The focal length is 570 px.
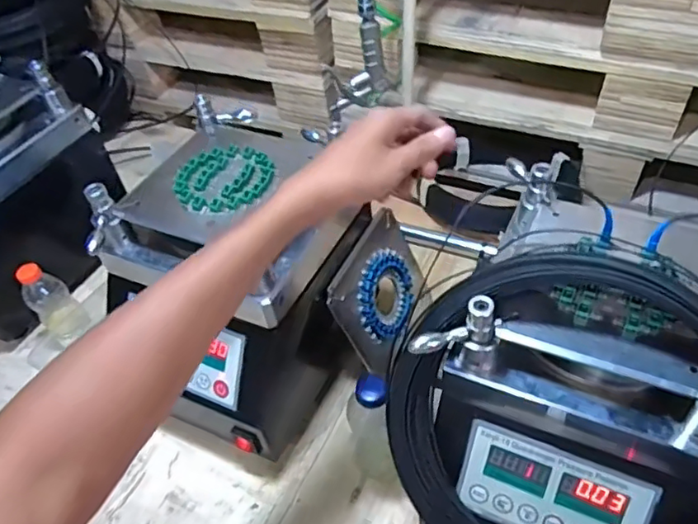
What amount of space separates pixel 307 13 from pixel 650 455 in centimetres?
93.1

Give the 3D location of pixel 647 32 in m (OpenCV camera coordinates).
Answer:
(0.418, -0.319, 0.794)

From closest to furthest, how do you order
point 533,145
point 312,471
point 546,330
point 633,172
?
point 546,330 < point 312,471 < point 633,172 < point 533,145

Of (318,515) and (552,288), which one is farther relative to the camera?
(318,515)

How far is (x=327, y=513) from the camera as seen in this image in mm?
622

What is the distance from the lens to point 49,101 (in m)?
0.818

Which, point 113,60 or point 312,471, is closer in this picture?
point 312,471

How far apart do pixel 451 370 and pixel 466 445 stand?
0.085 m

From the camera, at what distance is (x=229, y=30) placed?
124.5cm

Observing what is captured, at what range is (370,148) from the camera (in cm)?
44.6

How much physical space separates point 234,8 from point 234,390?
0.904 metres

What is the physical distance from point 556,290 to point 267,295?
0.260 meters

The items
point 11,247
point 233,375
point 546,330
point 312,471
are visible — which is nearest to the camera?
point 546,330

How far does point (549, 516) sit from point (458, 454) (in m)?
0.091

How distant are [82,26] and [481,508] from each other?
1180 mm

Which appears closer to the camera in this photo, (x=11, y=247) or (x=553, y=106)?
(x=11, y=247)

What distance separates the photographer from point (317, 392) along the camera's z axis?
715 millimetres

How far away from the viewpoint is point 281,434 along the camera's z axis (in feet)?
2.190

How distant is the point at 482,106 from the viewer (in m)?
1.028

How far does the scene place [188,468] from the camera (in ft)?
2.226

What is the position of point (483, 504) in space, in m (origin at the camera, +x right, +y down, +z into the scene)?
(0.121, 0.217, 0.491)

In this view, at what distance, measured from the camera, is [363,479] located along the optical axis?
63.9 centimetres

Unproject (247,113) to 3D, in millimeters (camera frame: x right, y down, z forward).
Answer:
(-122, -179, 714)
